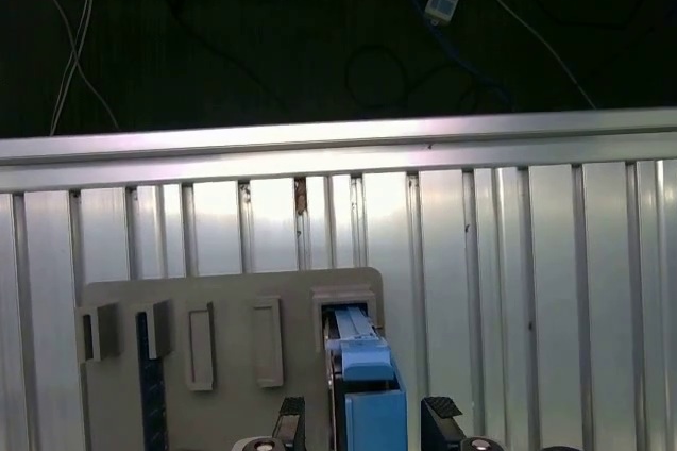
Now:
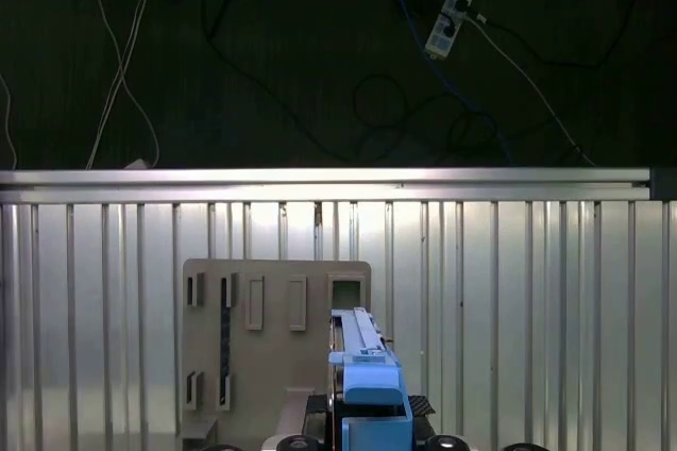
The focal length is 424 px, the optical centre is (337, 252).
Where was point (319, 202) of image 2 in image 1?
[302, 178]
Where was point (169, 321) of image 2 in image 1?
[74, 378]
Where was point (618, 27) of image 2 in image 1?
out of view
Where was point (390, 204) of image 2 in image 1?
[414, 176]
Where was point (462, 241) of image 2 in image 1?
[530, 229]
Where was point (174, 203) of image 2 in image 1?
[72, 190]
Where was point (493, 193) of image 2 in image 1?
[574, 150]
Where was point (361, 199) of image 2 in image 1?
[369, 169]
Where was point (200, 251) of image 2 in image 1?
[116, 268]
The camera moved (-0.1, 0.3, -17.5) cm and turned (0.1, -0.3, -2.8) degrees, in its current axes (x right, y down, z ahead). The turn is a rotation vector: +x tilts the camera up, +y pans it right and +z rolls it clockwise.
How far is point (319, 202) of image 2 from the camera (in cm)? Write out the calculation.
Match in image 1: (302, 178)
Lens distortion: small
Corrected for the turn = (302, 178) rotated by (-0.1, 0.3, 2.8) degrees = (308, 177)
Shift in y = 177 - 202 = -25 px
Pixels from centre = 177 - 252 = -75 px
Depth = (focal length × move down - pixels from centre × move ahead) / shift = (424 × 0.3 - (-75) × (-17.5)) / (-25) = (127.2 - 1312.5) / (-25) = -1185.3 / (-25) = 47.4 cm
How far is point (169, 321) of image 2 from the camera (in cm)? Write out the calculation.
Match in image 1: (74, 378)
Lens distortion: small
Corrected for the turn = (74, 378) rotated by (-0.1, 0.3, 2.8) degrees = (71, 365)
Shift in x = 71 - 169 = -98 px
Pixels from centre = 71 - 337 = -266 px
Depth = (focal length × move right - pixels from centre × move ahead) / shift = (424 × (-0.1) - (-266) × (-17.5)) / (-98) = (-42.4 - 4655) / (-98) = -4697.4 / (-98) = 47.9 cm
